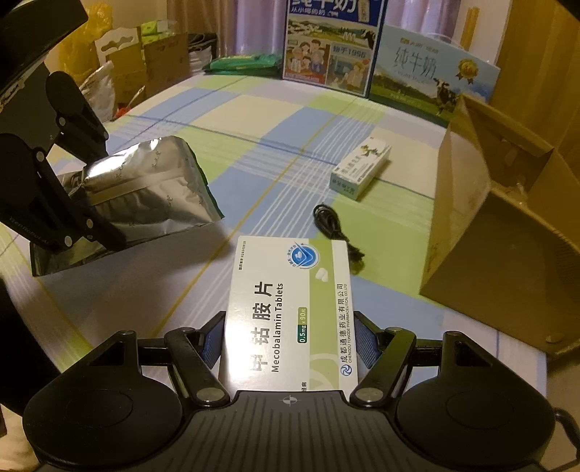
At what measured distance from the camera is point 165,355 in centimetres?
7.9

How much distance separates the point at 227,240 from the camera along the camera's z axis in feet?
0.855

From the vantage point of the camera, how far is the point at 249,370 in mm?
113

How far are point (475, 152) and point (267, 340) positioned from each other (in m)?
0.223

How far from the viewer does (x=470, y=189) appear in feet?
0.589

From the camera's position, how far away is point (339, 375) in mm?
112

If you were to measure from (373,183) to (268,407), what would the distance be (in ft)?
1.102

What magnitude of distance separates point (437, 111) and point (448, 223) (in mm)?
436

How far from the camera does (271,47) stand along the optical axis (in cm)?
129.3

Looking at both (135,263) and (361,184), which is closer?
(135,263)

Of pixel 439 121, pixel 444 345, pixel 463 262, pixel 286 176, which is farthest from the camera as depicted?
pixel 439 121

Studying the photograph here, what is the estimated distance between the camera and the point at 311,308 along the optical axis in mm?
132

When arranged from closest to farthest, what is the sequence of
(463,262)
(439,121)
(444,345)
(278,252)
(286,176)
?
(444,345) < (278,252) < (463,262) < (286,176) < (439,121)

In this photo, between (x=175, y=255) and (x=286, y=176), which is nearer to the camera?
(x=175, y=255)

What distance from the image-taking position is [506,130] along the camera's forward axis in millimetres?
314

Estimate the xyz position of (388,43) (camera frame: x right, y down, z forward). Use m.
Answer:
(0.213, -0.442, 0.425)

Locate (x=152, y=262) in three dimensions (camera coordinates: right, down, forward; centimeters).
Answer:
(-13.1, 1.1, 23.6)

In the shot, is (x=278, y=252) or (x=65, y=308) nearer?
(x=278, y=252)

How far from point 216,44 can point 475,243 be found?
5.875 ft

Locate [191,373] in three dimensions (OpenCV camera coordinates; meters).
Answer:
(-0.027, 0.033, 0.065)

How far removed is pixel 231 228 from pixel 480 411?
10.17 inches

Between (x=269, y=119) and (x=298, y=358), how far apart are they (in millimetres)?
429

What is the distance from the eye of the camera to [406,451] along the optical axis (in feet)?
0.122
